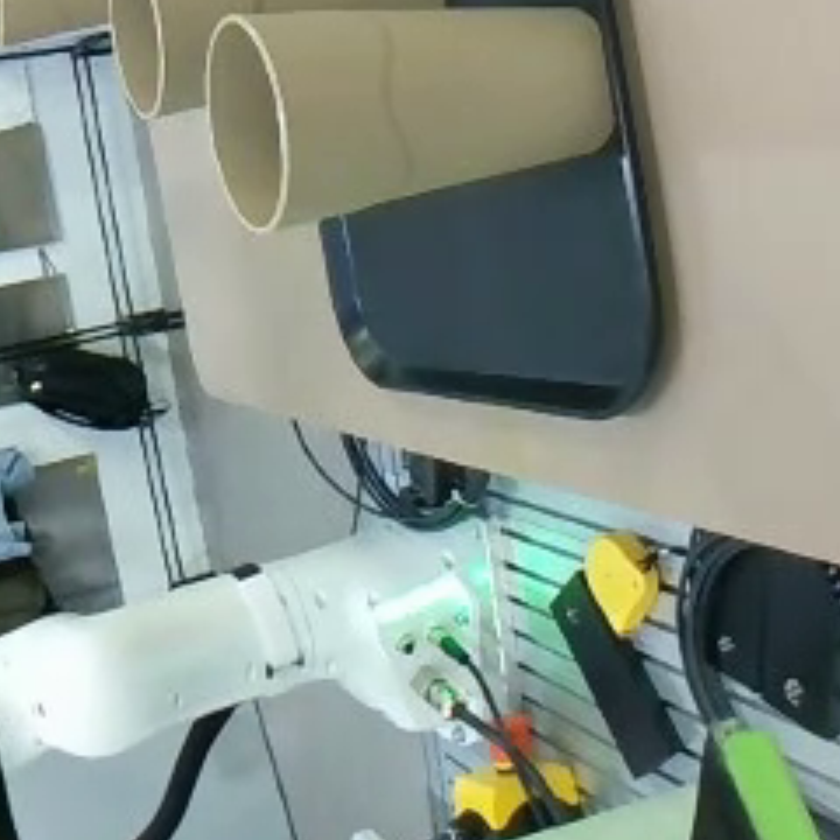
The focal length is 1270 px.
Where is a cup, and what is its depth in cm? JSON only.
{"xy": [341, 117], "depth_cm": 45.7}
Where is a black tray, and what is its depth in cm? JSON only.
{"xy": [505, 292], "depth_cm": 64.7}
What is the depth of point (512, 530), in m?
1.00
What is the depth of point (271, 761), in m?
4.64
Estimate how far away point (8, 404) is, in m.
4.33
